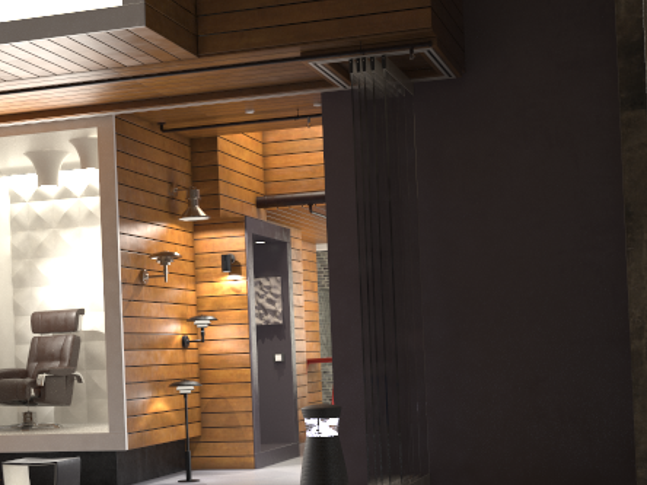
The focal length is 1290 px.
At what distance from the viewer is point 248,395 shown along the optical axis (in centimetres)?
1168

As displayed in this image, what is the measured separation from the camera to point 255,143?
13054mm

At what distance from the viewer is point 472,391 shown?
9.58 metres

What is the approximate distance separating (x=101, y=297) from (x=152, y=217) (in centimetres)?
145

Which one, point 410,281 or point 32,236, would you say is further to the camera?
point 32,236

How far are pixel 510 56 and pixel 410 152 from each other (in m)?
1.07

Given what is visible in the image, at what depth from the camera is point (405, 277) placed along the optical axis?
8.97 m

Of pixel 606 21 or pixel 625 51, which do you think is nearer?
pixel 625 51

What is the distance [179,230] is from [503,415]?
3.62m

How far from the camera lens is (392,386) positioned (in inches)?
343

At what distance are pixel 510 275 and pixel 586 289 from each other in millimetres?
548

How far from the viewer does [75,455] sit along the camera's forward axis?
10418mm

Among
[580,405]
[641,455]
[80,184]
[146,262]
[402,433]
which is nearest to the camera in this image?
[641,455]

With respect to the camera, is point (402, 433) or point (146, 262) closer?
point (402, 433)

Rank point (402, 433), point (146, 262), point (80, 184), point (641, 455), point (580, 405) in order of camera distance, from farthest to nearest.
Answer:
point (80, 184) > point (146, 262) > point (580, 405) > point (402, 433) > point (641, 455)

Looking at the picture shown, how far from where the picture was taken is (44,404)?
11185mm

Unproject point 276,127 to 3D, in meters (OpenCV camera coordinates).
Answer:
(-0.43, -1.02, 11.61)

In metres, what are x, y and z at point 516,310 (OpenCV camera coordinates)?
(1.41, 0.51, 9.54)

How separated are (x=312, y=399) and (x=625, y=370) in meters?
8.02

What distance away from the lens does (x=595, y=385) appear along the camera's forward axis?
9352 millimetres

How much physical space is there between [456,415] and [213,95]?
10.0 ft

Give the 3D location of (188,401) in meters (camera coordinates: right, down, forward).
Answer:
(-1.21, 1.43, 11.50)

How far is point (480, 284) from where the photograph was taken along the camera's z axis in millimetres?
9621
